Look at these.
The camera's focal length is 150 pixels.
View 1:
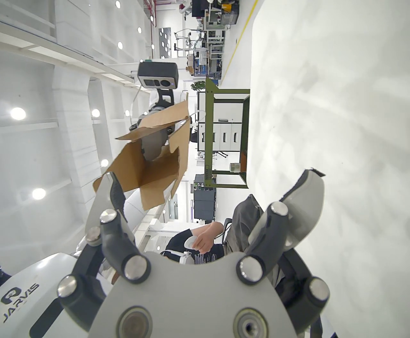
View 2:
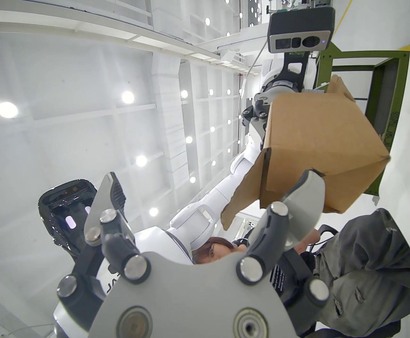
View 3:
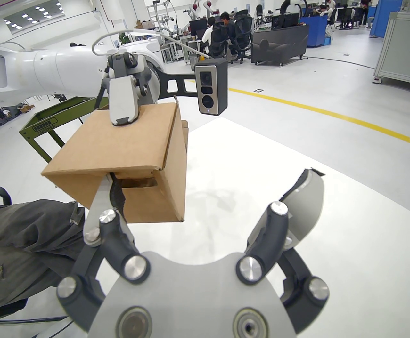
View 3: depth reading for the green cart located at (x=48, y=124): 0.6 m
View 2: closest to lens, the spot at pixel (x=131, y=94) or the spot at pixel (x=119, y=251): the spot at pixel (x=119, y=251)
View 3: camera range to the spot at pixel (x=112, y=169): 0.1 m
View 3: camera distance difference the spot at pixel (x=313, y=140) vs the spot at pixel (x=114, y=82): 1.1 m
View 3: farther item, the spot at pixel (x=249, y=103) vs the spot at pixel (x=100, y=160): the spot at pixel (x=249, y=103)
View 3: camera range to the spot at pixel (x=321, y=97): 1.8 m
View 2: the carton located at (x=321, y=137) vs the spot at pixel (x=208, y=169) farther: the spot at pixel (x=208, y=169)
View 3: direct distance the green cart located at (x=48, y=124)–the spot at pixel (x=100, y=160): 0.8 m
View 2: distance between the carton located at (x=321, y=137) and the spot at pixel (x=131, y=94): 4.9 m
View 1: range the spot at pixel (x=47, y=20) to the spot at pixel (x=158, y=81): 5.3 m
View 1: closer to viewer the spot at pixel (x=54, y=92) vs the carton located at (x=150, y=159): the carton located at (x=150, y=159)
